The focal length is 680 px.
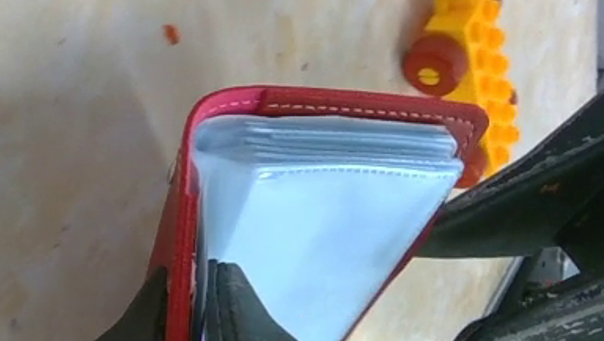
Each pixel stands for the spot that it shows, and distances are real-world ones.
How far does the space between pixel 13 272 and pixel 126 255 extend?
1.54 inches

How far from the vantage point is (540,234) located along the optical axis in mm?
231

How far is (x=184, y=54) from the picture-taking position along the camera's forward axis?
207 mm

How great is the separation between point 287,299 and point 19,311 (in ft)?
0.228

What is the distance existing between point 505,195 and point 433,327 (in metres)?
0.231

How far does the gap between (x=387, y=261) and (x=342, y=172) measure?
0.036 meters

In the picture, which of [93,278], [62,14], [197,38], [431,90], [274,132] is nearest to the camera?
[274,132]

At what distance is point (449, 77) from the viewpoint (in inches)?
12.80

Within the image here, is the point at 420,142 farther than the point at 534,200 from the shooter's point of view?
No

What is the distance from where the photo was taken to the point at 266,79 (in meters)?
0.244

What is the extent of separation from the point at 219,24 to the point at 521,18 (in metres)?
0.303

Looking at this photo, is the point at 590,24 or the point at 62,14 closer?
the point at 62,14

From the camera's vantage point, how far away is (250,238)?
0.496 feet

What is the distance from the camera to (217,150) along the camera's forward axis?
0.141m

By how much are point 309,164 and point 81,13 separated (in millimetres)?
76

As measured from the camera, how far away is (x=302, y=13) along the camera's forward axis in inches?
10.15

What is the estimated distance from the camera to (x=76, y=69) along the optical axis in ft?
0.567

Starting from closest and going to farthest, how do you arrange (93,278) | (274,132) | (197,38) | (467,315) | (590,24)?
(274,132) < (93,278) < (197,38) < (467,315) < (590,24)

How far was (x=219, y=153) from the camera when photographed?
5.56 inches

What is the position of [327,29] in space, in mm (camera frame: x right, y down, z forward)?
(9, -55, 273)

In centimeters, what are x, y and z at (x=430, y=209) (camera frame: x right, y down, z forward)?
(3.0, 0.9, 16.7)

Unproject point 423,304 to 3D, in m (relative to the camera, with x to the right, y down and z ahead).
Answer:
(0.068, 0.077, 0.401)

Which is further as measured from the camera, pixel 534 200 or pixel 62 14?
pixel 534 200
